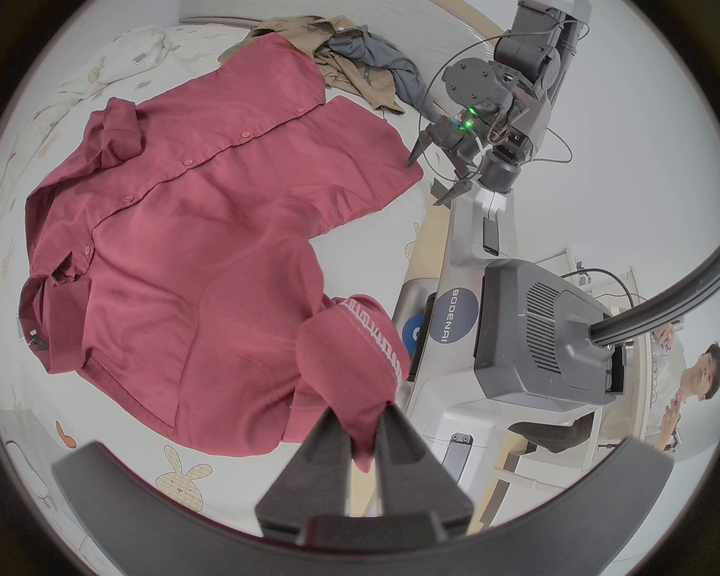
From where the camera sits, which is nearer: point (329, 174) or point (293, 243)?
point (293, 243)

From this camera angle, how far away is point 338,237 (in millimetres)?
245

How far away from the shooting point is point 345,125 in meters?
0.275

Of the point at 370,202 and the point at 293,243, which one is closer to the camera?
the point at 293,243

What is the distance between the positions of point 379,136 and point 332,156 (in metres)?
0.117

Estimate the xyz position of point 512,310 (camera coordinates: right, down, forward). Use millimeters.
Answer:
(163, 23, 174)

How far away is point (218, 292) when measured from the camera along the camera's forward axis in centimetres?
14.9

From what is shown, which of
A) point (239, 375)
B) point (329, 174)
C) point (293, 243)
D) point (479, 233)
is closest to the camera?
point (239, 375)

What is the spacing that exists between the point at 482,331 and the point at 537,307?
0.072 m

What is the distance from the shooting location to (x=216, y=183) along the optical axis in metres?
0.186

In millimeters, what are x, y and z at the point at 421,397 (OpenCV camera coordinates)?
(76, 132, 213)

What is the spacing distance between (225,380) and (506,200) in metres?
0.526

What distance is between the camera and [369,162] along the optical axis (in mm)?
279

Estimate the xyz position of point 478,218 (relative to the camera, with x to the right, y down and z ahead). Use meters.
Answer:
(0.226, -0.134, 0.321)

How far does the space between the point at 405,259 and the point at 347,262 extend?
0.100 metres

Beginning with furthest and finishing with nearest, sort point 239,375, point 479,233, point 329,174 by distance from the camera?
point 479,233 > point 329,174 > point 239,375

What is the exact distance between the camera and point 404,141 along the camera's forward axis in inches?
14.58

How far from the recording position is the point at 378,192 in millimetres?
274

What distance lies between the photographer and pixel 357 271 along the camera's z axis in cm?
24.9

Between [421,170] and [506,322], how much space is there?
1.030ft

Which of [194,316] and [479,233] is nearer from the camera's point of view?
[194,316]

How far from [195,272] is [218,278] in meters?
0.034

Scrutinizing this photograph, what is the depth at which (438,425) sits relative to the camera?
0.193 m
